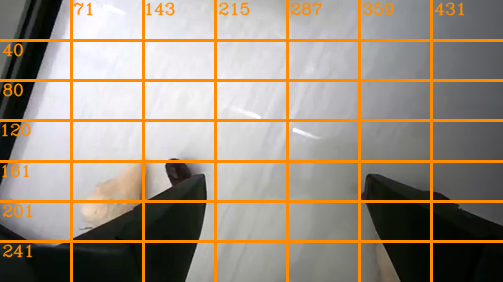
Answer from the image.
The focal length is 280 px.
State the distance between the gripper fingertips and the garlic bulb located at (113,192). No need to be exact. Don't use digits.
nineteen centimetres
